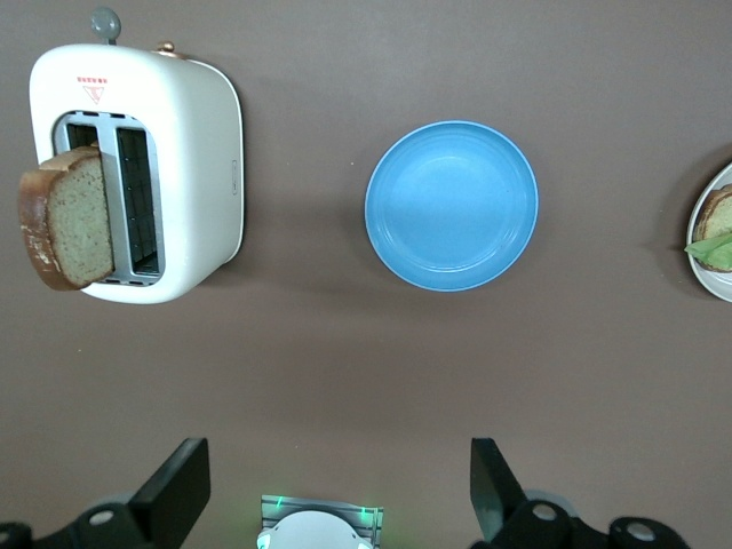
[request] To bring the toaster within the gripper's grasp, should the gripper travel toward the camera image's right side?
[reply] No
[request] If this image were split down the middle into two tiles, which tile would hold the toaster, right or left?
[reply] Left
